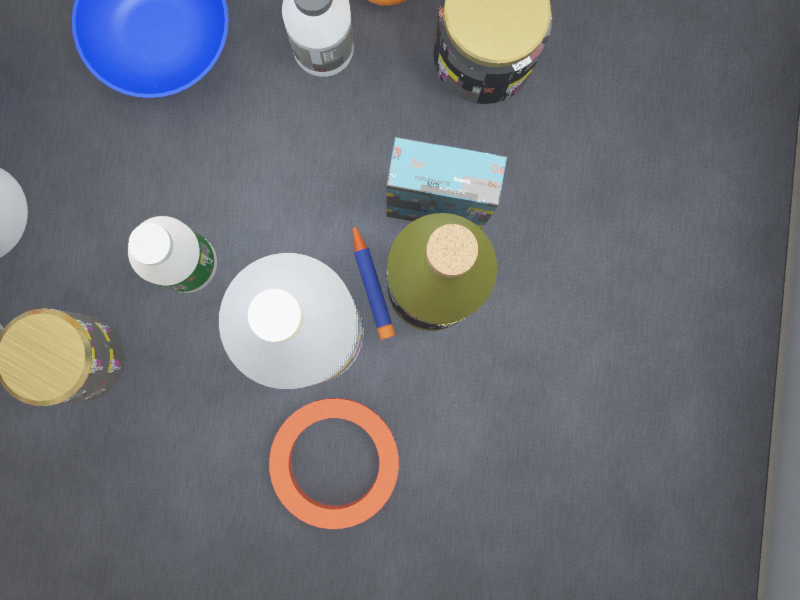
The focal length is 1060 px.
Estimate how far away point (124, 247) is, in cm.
91.8
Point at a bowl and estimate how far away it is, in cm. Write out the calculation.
Pixel: (149, 42)
Opposite edges: (77, 49), (222, 49)
Size in the image = 222 - 77 = 145 px
Actual size ≈ 12.2 cm
Distance from the camera = focal length × actual size / size in the image = 1060 × 12.2 / 145 = 89.2 cm
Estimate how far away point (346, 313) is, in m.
0.675
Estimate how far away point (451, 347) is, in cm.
91.6
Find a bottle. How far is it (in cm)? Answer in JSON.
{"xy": [440, 271], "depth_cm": 61.8}
